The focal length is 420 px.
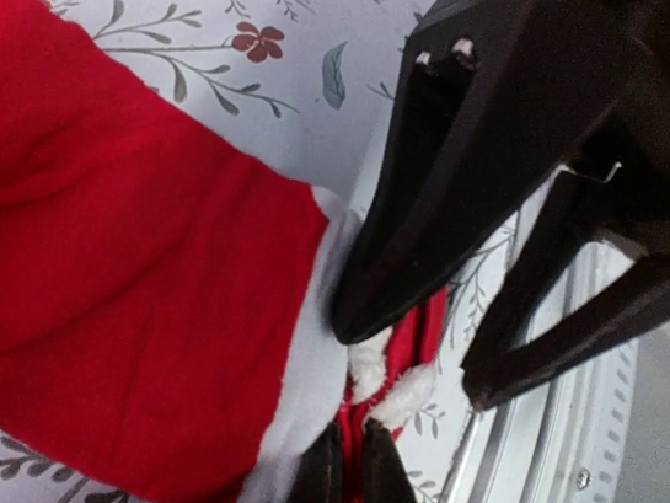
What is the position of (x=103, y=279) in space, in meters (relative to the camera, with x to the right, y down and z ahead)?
(-0.045, 0.006, 0.074)

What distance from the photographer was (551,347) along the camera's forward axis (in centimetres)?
8.3

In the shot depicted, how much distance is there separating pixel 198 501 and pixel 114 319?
0.137 feet

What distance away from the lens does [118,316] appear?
0.074 meters

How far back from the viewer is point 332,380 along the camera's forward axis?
91 mm

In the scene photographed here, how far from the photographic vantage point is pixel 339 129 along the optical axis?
0.127 m

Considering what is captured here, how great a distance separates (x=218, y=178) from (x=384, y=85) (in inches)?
3.07

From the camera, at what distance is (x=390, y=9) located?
157 mm

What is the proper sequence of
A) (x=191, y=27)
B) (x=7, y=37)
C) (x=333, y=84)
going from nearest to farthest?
(x=7, y=37) → (x=191, y=27) → (x=333, y=84)

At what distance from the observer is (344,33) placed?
13.9 centimetres

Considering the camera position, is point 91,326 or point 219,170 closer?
point 91,326

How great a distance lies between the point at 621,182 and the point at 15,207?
13.5cm

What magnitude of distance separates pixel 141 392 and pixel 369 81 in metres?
0.120

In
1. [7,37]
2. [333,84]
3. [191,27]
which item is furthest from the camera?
[333,84]

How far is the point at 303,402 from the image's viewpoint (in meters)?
0.088

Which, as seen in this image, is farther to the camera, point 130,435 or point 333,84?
point 333,84

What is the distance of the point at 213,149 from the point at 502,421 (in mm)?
129

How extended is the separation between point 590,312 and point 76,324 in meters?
0.105

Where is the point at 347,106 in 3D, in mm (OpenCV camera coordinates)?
(4, -47, 131)

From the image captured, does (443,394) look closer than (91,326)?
No

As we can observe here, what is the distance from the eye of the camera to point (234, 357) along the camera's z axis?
85 mm

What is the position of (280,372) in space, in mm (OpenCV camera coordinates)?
(-12, 26, 88)

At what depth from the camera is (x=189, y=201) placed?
0.089 m
